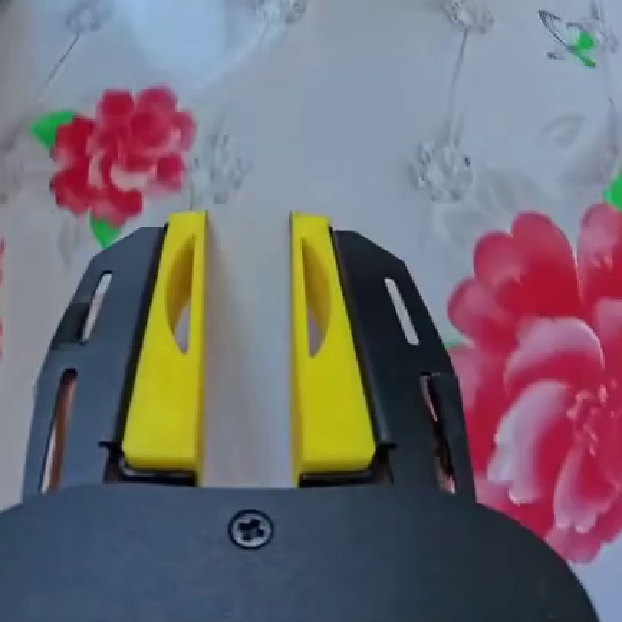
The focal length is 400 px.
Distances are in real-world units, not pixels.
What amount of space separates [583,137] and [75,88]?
1.053 ft

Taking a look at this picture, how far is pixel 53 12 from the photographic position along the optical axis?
0.19 meters

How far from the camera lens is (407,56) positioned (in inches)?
8.09

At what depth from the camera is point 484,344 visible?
0.644 ft

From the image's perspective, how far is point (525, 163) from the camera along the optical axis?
0.675 ft

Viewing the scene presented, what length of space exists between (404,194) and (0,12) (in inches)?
12.62

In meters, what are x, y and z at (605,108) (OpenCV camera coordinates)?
(0.208, -0.123, 0.214)

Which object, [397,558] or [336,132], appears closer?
[397,558]

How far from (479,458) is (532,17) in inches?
11.19

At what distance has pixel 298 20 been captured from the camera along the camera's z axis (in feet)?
0.66

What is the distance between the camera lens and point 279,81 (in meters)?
0.20

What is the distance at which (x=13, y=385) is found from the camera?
17.9 centimetres

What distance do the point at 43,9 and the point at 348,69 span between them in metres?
0.22

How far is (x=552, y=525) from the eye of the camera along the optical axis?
0.634ft

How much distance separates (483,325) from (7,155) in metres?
0.28

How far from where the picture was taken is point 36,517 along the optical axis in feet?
0.16

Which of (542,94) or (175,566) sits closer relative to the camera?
(175,566)

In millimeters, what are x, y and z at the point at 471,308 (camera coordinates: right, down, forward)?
(80, 1, 197)

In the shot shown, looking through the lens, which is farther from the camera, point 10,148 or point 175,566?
point 10,148

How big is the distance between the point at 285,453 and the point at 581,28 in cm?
34.7

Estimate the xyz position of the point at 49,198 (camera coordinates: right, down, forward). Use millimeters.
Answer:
(-143, -56, 186)
